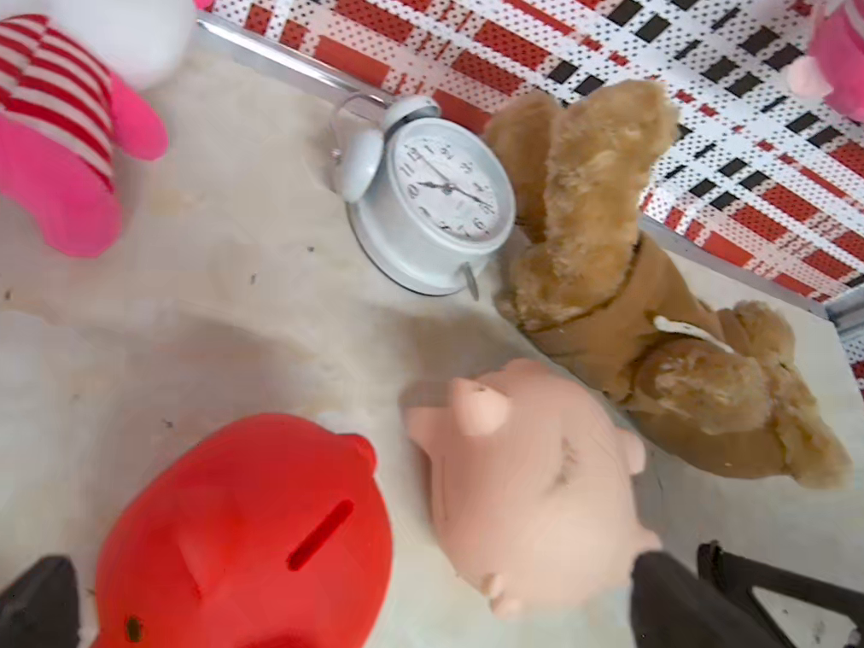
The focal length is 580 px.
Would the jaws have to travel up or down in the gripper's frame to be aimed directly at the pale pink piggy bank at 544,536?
To aim directly at the pale pink piggy bank at 544,536, the end effector must shift, in its own frame, down.
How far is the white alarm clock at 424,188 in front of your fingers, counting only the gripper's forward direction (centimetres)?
Counting only the direction the gripper points, the white alarm clock at 424,188 is ahead of the jaw tips by 31.5 centimetres.
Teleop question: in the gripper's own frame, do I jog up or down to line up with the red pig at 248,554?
In the gripper frame, pointing straight at the red pig at 248,554 requires the gripper to move down.
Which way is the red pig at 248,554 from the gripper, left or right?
Relative to my fingers, the red pig at 248,554 is on my left.
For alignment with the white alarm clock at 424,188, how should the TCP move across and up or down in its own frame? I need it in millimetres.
In the gripper's frame, pointing the fingers straight at the white alarm clock at 424,188 calls for a shift of 52 millimetres right and 51 millimetres down.
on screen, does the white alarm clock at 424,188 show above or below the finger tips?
In the frame, the white alarm clock at 424,188 is above the finger tips.
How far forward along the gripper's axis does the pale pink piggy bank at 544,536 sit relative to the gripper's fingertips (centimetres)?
The axial distance from the jaws to the pale pink piggy bank at 544,536 is 12.2 centimetres.
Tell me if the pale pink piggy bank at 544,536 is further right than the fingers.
Yes.
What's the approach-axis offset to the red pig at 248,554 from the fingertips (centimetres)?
Depth-wise, along the approach, the red pig at 248,554 lies in front of the fingers by 6.7 centimetres.
